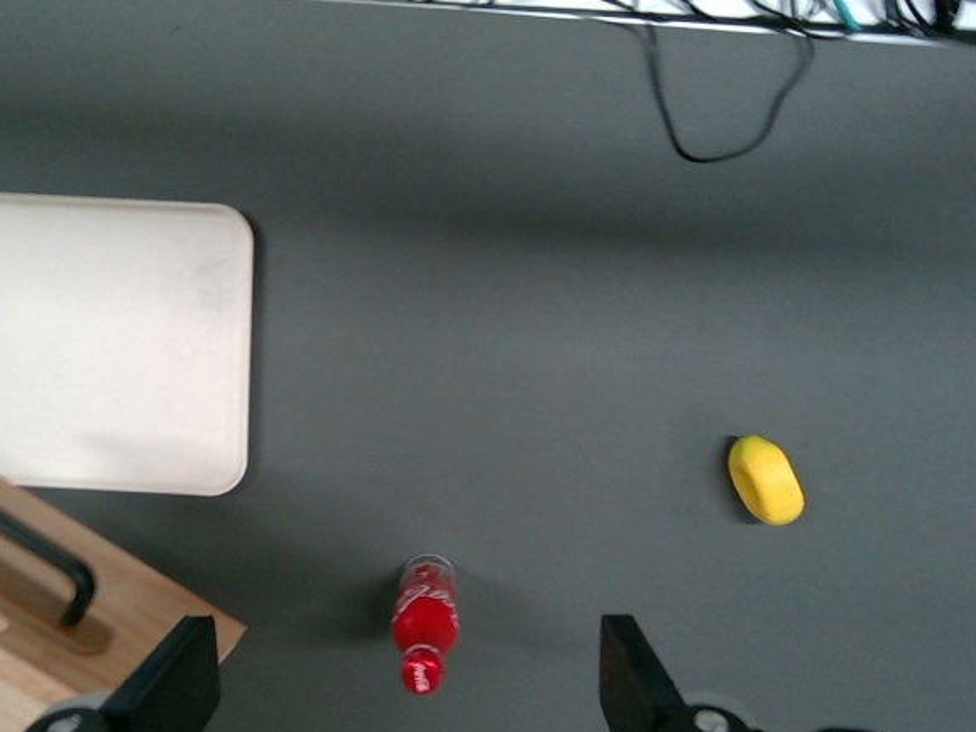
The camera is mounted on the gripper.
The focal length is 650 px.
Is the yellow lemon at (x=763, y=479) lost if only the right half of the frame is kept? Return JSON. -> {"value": "no"}
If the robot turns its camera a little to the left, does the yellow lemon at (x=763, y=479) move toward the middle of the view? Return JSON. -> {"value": "no"}
